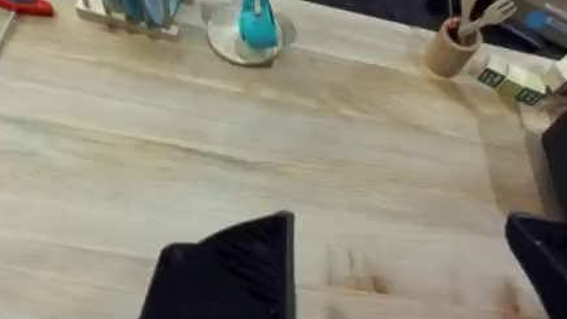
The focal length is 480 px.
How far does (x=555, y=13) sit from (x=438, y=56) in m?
1.682

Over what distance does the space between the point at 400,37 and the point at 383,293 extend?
1.257 feet

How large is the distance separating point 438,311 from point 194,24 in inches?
18.94

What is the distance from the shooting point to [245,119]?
0.603 m

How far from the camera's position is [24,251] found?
49.0cm

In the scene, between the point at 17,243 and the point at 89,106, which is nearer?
the point at 17,243

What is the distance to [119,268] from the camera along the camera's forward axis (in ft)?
1.631

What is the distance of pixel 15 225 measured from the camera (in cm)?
50.0

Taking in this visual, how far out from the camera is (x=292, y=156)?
0.590 metres

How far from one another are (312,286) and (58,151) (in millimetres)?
323

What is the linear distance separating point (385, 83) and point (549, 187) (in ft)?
0.859

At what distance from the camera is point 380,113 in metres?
0.641

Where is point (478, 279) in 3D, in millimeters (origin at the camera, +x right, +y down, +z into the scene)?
(233, 143, 555)

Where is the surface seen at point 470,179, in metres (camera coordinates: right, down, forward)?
(0.245, 0.027, 0.616)

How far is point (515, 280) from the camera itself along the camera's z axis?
1.839 ft

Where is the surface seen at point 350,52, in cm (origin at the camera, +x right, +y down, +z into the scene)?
(9.5, -15.0, 68.1)

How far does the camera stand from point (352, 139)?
61.5 cm

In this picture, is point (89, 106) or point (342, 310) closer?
point (342, 310)

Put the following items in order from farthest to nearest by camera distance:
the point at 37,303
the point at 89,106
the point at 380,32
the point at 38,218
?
the point at 380,32, the point at 89,106, the point at 38,218, the point at 37,303

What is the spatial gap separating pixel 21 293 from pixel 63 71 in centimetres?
26.8

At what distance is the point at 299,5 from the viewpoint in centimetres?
70.6

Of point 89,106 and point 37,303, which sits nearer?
point 37,303

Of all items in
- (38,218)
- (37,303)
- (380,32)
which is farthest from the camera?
(380,32)
